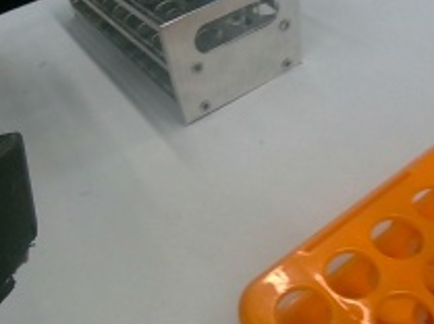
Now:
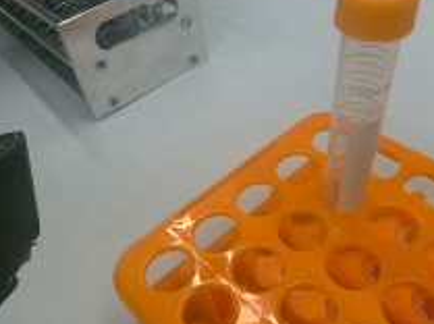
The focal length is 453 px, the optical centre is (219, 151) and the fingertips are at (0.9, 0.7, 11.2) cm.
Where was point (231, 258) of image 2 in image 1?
[372, 305]
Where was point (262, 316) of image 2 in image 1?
out of view
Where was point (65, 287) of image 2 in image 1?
[164, 305]
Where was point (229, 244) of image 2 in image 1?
[361, 282]
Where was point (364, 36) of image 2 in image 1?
out of view
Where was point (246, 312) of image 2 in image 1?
out of view
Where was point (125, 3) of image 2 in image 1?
[226, 5]
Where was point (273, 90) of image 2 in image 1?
[375, 102]
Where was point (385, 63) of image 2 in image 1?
out of view
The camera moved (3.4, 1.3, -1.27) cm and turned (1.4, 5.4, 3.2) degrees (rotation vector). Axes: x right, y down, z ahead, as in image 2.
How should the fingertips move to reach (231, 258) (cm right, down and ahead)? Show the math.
Same point in image 1: (372, 305)
Lens distortion: small
Corrected for the turn = (372, 305) rotated by (-1.4, -5.4, -3.2) degrees = (335, 306)
Disparity in x = 335 − 231 = 104 px
Pixels from centre = 335 − 219 = 116 px
Depth = (focal length × move right − pixels from centre × move ahead) ÷ disparity = (453 × 3.4 − 116 × (-1.27)) ÷ 104 = (1540.2 − (-147.32)) ÷ 104 = 1687.52 ÷ 104 = 16.2 cm
Right of the camera = (x − centre x) × depth ÷ focal length = (231 − 219) × 16.2 ÷ 453 = 0.4 cm
Down from the camera = (y − centre y) × depth ÷ focal length = (258 − 151) × 16.2 ÷ 453 = 3.8 cm
From the fingertips = (right, down, depth) − fingertips = (0.4, 3.8, 16.2) − (0.9, 0.7, 11.2) = (-0.5, 3.1, 5.0) cm
Would the fingertips close on that exact spot? no
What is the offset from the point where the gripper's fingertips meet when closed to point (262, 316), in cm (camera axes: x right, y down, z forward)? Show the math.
Same point in image 1: out of view, so can't triangulate
Depth ≈ 14.3 cm
Right of the camera = (x − centre x) × depth ÷ focal length = (262 − 219) × 14.3 ÷ 453 = 1.4 cm
Down from the camera = (y − centre y) × depth ÷ focal length = (316 − 151) × 14.3 ÷ 453 = 5.2 cm
From the fingertips = (right, down, depth) − fingertips = (1.4, 5.2, 14.3) − (0.9, 0.7, 11.2) = (0.5, 4.5, 3.1) cm
Would the fingertips close on that exact spot? no
